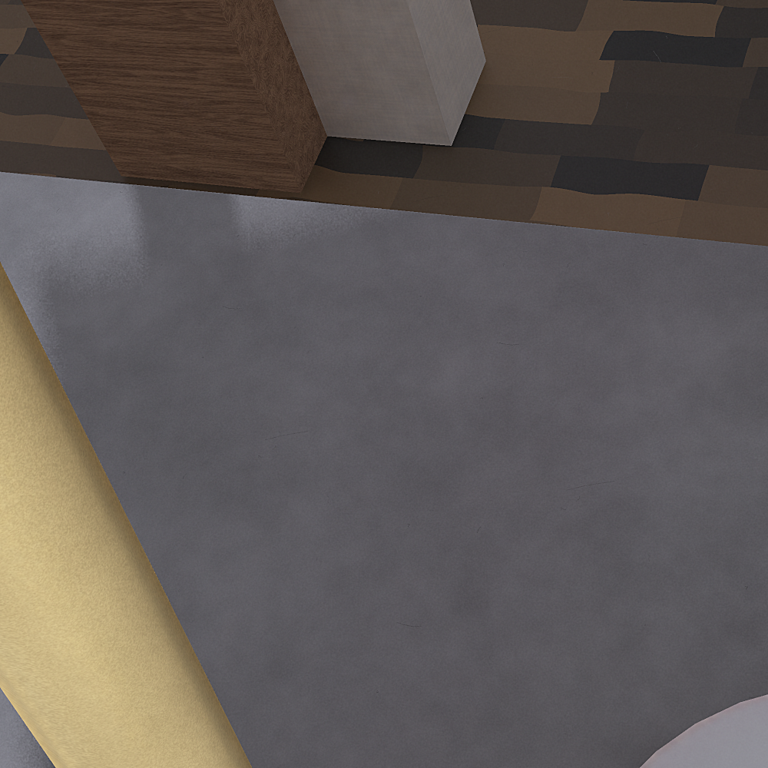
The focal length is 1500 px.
Prompt: From this vantage point, how far off is the spot at pixel x=739, y=686?
(A) 3.8 inches
(B) 23.6 inches
(C) 6.9 inches
(D) 12.8 inches
Response: B

Prompt: between the spot at pixel x=624, y=143 and the spot at pixel x=711, y=716 which is further from camera
(A) the spot at pixel x=624, y=143
(B) the spot at pixel x=711, y=716
Response: A

Prompt: So how far away from us is the spot at pixel x=700, y=729 in this picture?
(A) 22.5 inches
(B) 12.9 inches
Response: A

Prompt: the spot at pixel x=141, y=528 further from lens than the spot at pixel x=634, y=98
(A) Yes
(B) No
Response: B

Prompt: Report the depth value at the spot at pixel x=693, y=174.
(A) 75.7 inches
(B) 43.5 inches
Response: A

